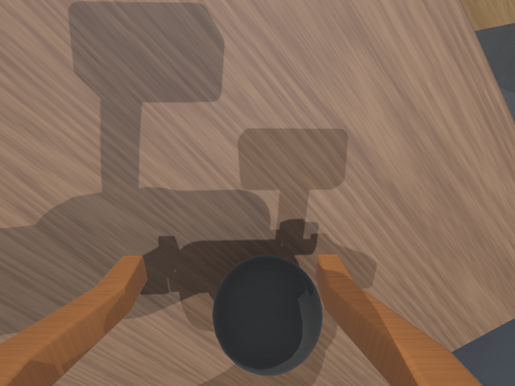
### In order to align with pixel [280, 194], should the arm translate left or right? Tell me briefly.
In this image, pixel [280, 194] sits on the gripper's right.

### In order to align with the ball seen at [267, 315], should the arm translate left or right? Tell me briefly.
In this image, the ball seen at [267, 315] sits on the gripper's right.

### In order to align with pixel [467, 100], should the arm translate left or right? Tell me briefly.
In this image, pixel [467, 100] sits on the gripper's right.

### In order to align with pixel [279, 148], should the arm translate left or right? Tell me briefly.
In this image, pixel [279, 148] sits on the gripper's right.

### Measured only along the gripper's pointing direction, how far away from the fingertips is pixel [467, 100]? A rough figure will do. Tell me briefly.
The axial distance from the jaws to pixel [467, 100] is 4 centimeters.

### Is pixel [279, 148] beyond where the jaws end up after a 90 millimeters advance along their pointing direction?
No.

